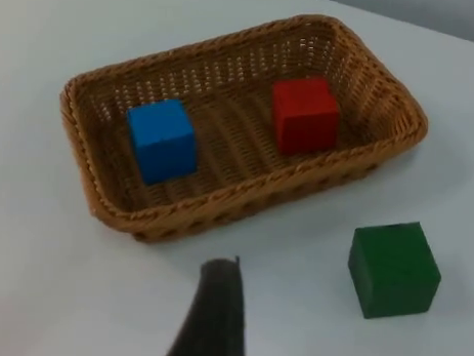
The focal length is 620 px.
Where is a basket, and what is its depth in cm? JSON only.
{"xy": [83, 167], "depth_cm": 50.3}
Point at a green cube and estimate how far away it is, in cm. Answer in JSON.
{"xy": [394, 268], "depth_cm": 44.3}
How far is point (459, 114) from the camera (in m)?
0.613
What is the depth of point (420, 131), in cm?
51.2
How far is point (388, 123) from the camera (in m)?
0.555
